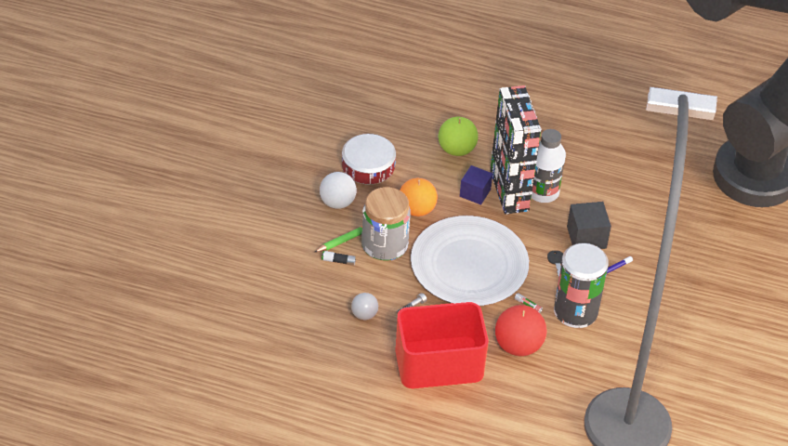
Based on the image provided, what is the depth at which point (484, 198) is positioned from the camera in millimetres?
2688

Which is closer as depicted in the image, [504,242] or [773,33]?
[504,242]

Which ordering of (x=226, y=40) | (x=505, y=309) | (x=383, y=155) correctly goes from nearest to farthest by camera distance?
(x=505, y=309) → (x=383, y=155) → (x=226, y=40)

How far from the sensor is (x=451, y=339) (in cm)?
250.0

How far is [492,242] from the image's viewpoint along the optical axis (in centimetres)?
262.4

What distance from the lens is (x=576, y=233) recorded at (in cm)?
260.0

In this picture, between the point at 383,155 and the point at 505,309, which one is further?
the point at 383,155

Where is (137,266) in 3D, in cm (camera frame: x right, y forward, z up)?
(-38.4, 257.4, -6.5)

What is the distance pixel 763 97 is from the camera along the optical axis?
2.589 m

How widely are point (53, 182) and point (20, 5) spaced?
42.9cm

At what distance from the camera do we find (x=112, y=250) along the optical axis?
2593mm

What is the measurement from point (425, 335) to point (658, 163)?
534mm

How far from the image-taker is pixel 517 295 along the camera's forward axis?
2.551 m

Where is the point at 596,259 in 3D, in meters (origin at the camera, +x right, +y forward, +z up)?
(0.289, 2.456, -0.053)

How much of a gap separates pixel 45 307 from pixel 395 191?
0.543 metres

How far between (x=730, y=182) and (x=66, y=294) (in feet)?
3.405

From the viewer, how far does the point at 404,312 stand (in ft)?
8.006

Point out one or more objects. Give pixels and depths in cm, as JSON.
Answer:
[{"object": "ball", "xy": [337, 190], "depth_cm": 262.6}, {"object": "can", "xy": [581, 285], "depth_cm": 245.0}]
